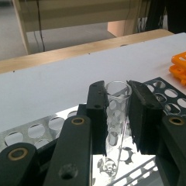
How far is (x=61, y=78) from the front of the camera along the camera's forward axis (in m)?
0.378

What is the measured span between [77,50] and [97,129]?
17.92 inches

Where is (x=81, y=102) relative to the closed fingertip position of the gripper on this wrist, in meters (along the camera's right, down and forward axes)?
(-0.036, 0.012, 0.209)

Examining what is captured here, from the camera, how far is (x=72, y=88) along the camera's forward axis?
35.4 centimetres

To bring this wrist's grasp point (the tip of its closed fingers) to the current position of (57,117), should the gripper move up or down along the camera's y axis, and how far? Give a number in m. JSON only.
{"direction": "down", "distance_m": 0.022}

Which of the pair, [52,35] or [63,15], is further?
[52,35]

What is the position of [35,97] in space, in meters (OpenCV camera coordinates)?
(-0.112, 0.008, 0.330)

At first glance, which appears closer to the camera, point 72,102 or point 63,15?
point 72,102

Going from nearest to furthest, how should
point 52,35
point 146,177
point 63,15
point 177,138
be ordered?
point 177,138 → point 146,177 → point 63,15 → point 52,35

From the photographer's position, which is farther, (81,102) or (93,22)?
(93,22)

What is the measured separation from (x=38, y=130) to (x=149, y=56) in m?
0.377

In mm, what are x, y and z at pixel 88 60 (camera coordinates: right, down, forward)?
(-13, -87, 444)

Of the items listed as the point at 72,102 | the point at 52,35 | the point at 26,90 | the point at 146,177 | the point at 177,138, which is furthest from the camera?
the point at 52,35

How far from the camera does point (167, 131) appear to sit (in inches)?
2.68

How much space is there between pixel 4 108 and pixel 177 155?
1.023ft

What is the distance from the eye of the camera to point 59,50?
0.509 m

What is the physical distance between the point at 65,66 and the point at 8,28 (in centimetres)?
239.4

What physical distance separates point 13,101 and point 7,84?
60mm

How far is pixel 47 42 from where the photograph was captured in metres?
1.925

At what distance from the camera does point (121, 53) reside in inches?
18.67

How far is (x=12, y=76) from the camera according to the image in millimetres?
380

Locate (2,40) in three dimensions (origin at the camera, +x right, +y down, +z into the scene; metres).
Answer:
(-1.091, -0.634, 2.053)

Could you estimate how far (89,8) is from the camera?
57.82 inches

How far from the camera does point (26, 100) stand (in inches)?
12.74

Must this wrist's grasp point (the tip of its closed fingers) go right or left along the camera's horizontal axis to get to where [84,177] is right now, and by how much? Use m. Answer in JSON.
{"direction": "left", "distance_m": 0.017}

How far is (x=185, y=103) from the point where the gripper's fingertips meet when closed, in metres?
0.159

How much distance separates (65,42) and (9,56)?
61.4 centimetres
